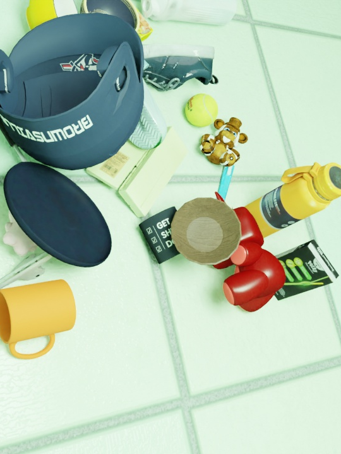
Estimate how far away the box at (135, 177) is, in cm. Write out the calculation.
Edges: (174, 129), (117, 194)
Real size ≈ 15.6 cm
Size in the image = √((174 − 117)² + (194 − 129)²) = 86 px
Focal length ≈ 580 px
Distance = focal length × real size / size in the image = 580 × 15.6 / 86 = 105.2 cm
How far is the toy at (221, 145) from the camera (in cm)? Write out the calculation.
Edges: (230, 117), (230, 166)
Real size ≈ 9.7 cm
Size in the image = 166 − 117 = 49 px
Distance = focal length × real size / size in the image = 580 × 9.7 / 49 = 114.8 cm
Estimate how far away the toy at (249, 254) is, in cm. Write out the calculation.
Edges: (233, 209), (280, 289)
Real size ≈ 16.6 cm
Size in the image = √((280 − 233)² + (289 − 209)²) = 93 px
Distance = focal length × real size / size in the image = 580 × 16.6 / 93 = 103.5 cm
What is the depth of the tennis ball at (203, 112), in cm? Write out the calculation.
Edges: (183, 110), (218, 110)
Real size ≈ 6.8 cm
Size in the image = 218 − 183 = 35 px
Distance = focal length × real size / size in the image = 580 × 6.8 / 35 = 112.7 cm
